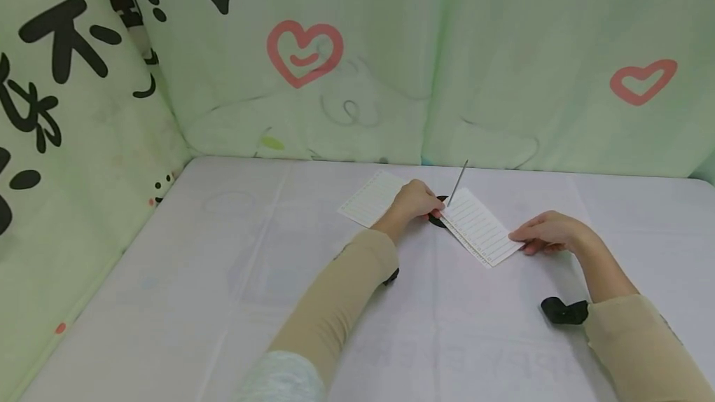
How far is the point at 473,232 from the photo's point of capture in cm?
53.5

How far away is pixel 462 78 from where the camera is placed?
509 millimetres

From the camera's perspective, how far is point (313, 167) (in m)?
0.668

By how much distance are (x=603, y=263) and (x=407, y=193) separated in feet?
0.855

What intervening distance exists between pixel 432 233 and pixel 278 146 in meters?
0.338

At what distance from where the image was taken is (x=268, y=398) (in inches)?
10.08

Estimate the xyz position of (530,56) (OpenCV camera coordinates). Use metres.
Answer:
(0.251, -0.232, 0.471)

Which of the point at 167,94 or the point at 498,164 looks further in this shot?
the point at 498,164

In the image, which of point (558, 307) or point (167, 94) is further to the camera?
point (167, 94)

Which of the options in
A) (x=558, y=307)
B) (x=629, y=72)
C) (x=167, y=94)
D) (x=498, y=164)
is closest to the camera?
(x=558, y=307)

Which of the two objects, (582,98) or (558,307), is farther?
(582,98)

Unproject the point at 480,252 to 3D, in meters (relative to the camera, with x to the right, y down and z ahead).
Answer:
(0.188, 0.086, 0.518)

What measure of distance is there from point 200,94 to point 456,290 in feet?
1.708

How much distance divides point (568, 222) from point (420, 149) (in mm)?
280

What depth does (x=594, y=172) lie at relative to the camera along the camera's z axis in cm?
62.9

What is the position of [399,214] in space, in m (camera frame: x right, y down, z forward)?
(0.056, 0.021, 0.458)

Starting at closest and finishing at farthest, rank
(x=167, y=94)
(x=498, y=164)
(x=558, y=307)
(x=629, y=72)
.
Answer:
(x=558, y=307), (x=629, y=72), (x=167, y=94), (x=498, y=164)

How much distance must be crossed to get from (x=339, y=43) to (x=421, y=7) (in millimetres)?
135

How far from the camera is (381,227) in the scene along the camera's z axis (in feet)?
1.458

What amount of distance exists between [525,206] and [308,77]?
0.432m

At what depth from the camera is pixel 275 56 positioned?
49.5 cm

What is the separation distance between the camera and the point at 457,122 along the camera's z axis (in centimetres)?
57.2

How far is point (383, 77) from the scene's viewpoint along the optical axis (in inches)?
21.09
